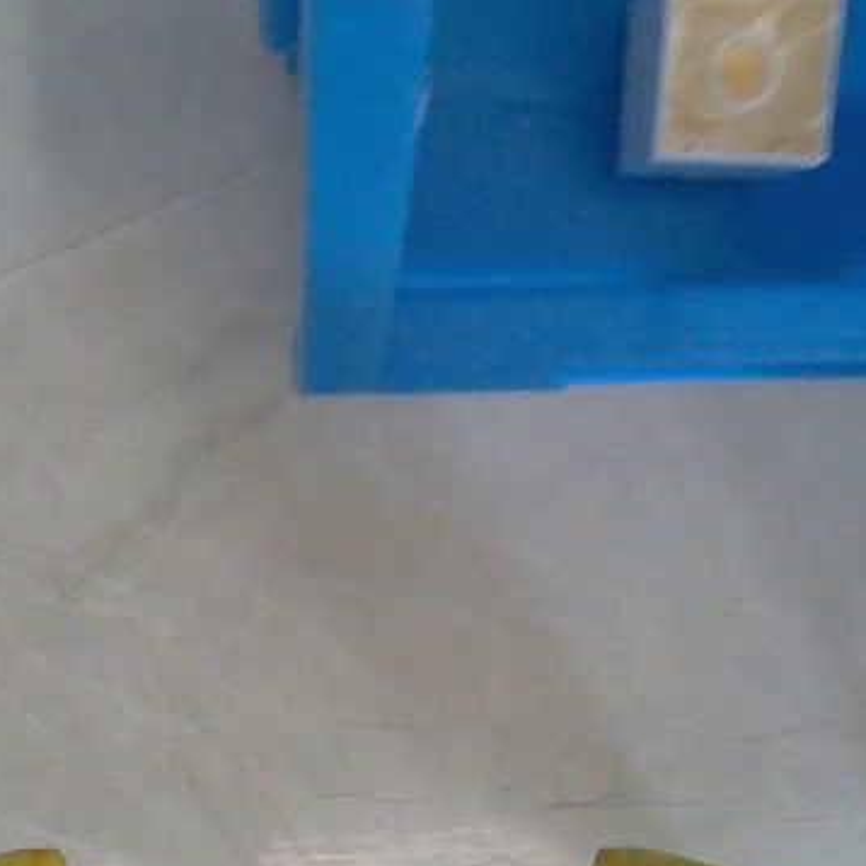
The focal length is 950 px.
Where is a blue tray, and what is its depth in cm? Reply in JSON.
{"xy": [485, 250], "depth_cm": 19.1}
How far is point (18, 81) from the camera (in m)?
0.182
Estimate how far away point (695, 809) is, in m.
0.222
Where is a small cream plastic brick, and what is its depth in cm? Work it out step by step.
Pixel: (731, 44)
Edges: (627, 66), (835, 76)
Size in pixels = √((835 - 627)² + (76 - 66)²) = 208 px
Real size ≈ 3.6 cm
Depth = focal length × real size / size in pixels = 950 × 3.6 / 208 = 16.4 cm
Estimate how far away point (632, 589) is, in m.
0.210
